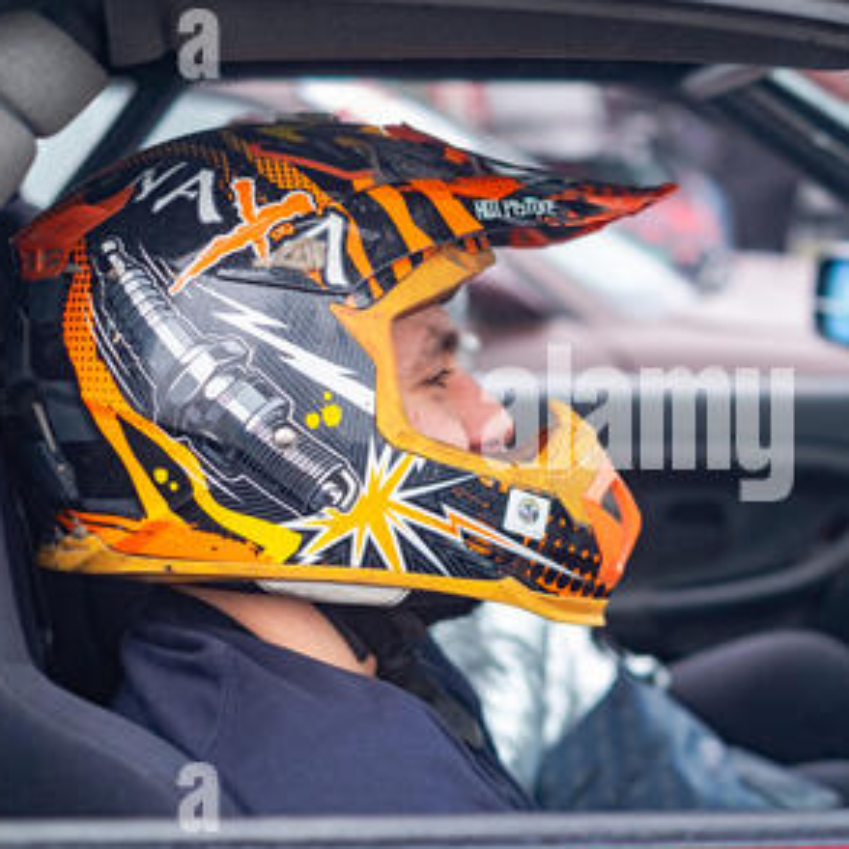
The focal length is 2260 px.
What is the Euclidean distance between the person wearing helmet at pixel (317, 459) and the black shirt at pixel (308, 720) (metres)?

0.143 m

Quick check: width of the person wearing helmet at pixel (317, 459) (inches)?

16.2 in

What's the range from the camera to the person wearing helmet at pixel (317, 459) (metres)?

1.239 m

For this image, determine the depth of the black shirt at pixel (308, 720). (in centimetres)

121.0 cm

